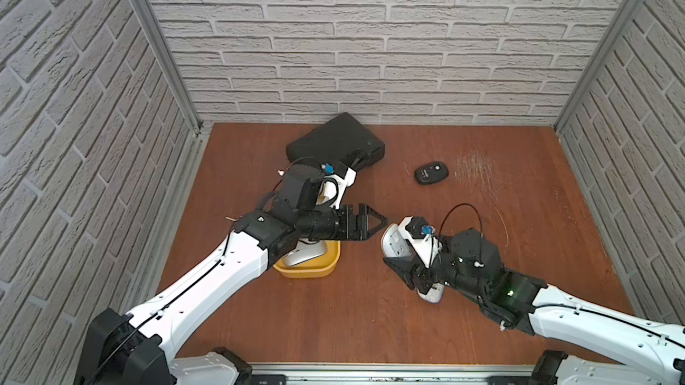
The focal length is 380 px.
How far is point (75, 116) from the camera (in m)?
0.732
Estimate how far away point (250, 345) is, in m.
0.825
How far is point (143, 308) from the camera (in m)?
0.445
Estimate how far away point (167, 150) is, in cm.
111.6
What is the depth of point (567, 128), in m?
1.233
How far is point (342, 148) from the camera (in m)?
1.091
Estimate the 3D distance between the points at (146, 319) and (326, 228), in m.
0.314
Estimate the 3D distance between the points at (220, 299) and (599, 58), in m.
1.097
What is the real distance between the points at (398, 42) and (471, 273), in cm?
66.9
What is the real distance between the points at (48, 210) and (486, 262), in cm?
75.0
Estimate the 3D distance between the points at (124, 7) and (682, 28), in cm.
123.2
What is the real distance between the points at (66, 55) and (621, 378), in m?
1.067
